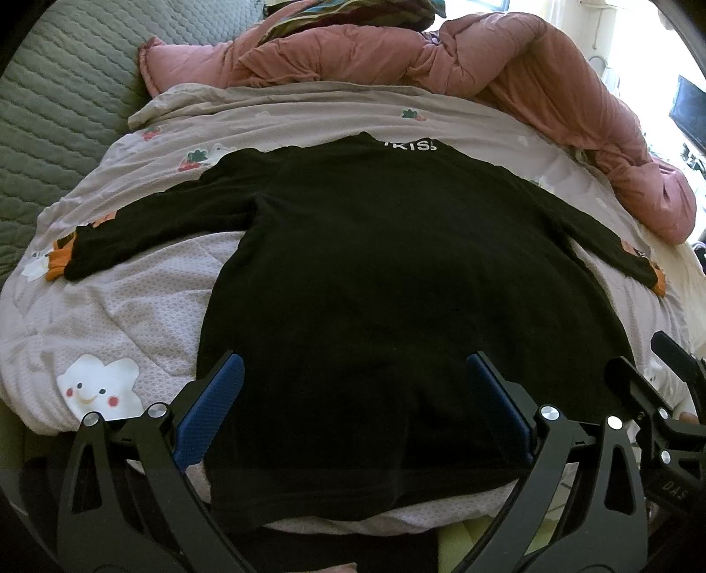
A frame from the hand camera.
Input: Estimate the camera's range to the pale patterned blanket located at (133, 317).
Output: approximately 162mm
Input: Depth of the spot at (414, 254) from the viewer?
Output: approximately 234mm
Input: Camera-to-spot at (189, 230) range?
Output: approximately 239mm
